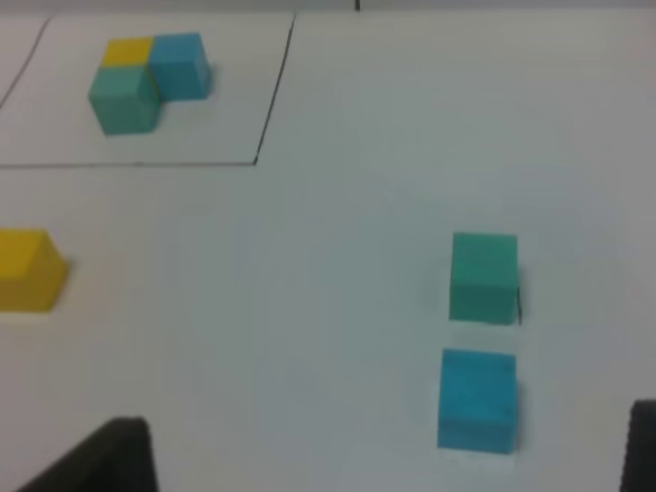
(1) left or right for the teal-green cube at pixel (x=484, y=260)
Solution: It's right for the teal-green cube at pixel (x=484, y=260).
(2) left or right for the yellow cube at pixel (x=34, y=271)
Solution: It's left for the yellow cube at pixel (x=34, y=271).
(3) left or right for the blue cube at pixel (x=479, y=389)
Solution: It's right for the blue cube at pixel (x=479, y=389).
(4) How far ahead of the fingertips, along the approach axis, is the yellow cube at pixel (x=34, y=271)?
Solution: Close to 30.9 centimeters.
(5) Tell me the distance between the camera and the blue cube at pixel (x=479, y=389).
Solution: Depth: 35.9 centimeters.
(6) In gripper-forward terms, how far away is the teal-green cube at pixel (x=484, y=260) from the tips?
Solution: Estimated 27.7 centimeters.
